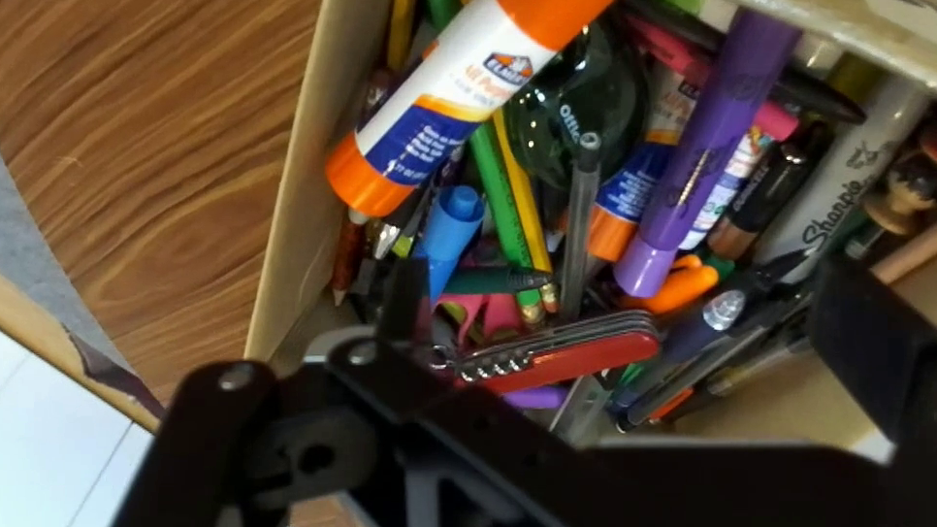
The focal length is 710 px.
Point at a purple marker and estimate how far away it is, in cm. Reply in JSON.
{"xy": [703, 149], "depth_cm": 21.8}
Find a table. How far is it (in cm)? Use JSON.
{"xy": [125, 72], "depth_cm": 32.6}
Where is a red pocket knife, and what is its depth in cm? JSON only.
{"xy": [563, 353], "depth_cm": 27.1}
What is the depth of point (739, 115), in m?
0.207
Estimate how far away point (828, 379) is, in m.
0.248
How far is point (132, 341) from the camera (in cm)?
45.2
